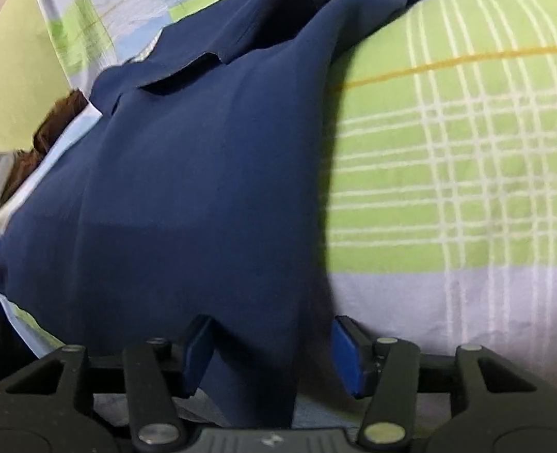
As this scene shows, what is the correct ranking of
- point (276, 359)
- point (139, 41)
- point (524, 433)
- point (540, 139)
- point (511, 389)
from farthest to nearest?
point (139, 41)
point (276, 359)
point (540, 139)
point (511, 389)
point (524, 433)

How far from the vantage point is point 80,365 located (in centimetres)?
7.5

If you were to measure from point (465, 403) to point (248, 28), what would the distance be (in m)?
0.229

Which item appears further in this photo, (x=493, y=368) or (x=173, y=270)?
(x=173, y=270)

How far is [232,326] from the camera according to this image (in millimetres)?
139

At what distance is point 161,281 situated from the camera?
0.575 feet

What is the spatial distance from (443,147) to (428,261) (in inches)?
1.50

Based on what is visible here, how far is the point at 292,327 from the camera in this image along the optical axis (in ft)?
0.439

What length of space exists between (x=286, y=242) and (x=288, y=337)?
0.034 m

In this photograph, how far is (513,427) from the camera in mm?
52

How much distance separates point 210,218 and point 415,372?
0.107 metres

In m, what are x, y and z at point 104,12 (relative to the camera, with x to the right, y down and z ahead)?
(-0.357, -0.443, 0.642)

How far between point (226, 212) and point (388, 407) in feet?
0.350

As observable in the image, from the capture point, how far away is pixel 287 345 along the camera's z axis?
13.1cm

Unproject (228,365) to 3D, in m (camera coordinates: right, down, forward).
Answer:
(-0.019, 0.052, 0.138)

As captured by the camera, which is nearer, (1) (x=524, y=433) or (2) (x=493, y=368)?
(1) (x=524, y=433)

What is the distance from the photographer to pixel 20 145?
3.380 ft

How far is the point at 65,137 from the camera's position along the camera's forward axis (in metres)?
0.562

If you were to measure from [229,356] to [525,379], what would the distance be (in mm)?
102

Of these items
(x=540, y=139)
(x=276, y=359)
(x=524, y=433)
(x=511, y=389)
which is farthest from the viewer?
(x=276, y=359)

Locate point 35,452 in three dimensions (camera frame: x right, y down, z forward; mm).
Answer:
(-39, 36, 45)

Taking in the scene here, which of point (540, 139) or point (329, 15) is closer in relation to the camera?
point (540, 139)

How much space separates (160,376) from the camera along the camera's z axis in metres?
0.075
